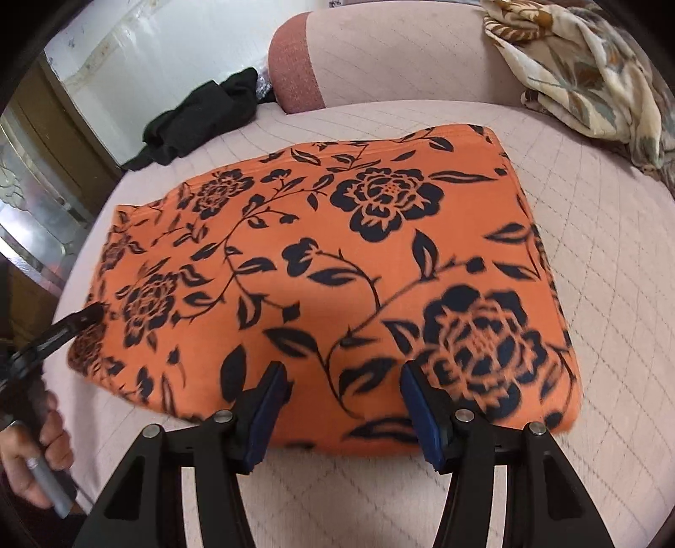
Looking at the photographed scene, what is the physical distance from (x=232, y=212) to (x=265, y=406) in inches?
7.04

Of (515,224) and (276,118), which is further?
(276,118)

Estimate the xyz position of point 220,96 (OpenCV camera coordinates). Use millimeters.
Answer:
(-227, -372, 341)

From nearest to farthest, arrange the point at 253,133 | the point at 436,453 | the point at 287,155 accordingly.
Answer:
the point at 436,453 → the point at 287,155 → the point at 253,133

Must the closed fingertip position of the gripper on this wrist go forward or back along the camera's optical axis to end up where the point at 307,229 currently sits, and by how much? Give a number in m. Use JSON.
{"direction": "forward", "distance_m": 0.042}

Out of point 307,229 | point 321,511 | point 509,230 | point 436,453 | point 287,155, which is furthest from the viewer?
point 287,155

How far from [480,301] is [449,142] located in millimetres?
149

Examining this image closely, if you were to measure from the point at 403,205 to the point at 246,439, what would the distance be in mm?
154

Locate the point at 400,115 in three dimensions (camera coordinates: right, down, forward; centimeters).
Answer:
(8.4, -25.7, 30.0)

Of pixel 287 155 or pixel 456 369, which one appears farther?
pixel 287 155

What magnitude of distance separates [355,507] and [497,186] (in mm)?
215

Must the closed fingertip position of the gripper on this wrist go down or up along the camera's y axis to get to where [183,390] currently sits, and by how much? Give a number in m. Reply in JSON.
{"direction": "down", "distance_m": 0.024}

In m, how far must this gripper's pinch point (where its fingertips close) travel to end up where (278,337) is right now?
0.038

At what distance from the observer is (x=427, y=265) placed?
136mm

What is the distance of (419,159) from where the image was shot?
0.181m

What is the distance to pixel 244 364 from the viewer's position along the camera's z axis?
5.27 inches

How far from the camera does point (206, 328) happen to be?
0.495ft

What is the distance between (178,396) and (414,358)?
143mm

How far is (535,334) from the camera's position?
0.101 metres

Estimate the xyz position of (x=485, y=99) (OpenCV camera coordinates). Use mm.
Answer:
(255, -345, 307)

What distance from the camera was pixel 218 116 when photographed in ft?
1.139

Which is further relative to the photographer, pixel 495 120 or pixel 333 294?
pixel 495 120

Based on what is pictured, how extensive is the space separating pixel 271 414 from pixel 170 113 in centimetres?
60.4

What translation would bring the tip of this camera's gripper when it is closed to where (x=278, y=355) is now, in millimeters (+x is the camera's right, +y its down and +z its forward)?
(-34, -4, 3)

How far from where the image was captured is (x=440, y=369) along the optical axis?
0.112m

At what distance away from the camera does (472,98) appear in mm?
315

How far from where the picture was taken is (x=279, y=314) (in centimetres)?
14.5
